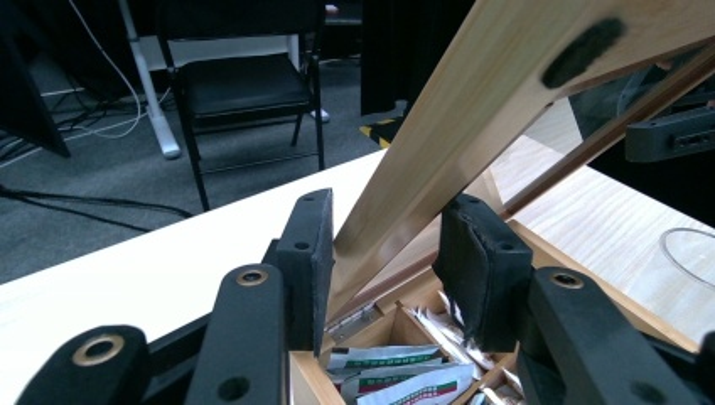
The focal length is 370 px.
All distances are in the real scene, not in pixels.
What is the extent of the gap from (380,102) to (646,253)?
1536 millimetres

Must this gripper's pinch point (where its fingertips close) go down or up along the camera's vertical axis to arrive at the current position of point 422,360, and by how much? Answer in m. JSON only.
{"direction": "down", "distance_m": 0.089}

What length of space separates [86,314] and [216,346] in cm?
34.3

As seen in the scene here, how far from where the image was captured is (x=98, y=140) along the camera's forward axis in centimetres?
165.1

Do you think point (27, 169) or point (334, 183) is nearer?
point (334, 183)

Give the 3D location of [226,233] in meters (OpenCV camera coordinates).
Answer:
(-0.142, 0.034, 0.398)

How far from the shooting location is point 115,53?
69.11 inches

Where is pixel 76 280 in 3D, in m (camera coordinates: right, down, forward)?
(-0.262, 0.073, 0.338)

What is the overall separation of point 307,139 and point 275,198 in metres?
1.361

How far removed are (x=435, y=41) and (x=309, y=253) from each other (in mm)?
1539

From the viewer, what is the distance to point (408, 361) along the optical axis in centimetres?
22.2

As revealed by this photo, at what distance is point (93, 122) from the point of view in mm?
1773

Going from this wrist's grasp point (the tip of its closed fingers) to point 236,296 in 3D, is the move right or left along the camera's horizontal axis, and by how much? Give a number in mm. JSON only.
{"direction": "left", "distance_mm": 31}

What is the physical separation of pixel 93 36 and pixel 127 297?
1.884 m

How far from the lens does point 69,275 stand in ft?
1.121

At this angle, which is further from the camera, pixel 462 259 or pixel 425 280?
pixel 425 280

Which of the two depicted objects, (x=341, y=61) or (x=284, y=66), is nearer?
(x=284, y=66)

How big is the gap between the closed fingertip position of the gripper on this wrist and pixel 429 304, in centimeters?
18.7

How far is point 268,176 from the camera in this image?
153.8 cm

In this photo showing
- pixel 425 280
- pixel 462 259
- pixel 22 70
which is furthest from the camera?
pixel 22 70

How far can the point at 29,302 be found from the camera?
0.318 metres

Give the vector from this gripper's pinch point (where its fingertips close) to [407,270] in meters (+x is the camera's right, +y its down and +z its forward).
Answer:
(0.026, 0.042, 0.153)

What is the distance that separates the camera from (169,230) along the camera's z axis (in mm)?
397

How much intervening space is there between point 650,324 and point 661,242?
7.5cm

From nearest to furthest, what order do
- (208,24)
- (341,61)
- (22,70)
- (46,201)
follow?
(208,24) < (22,70) < (46,201) < (341,61)

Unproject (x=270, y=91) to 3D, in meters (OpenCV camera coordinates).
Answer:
(-0.280, -0.357, 1.180)

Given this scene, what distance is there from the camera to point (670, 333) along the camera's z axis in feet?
0.820
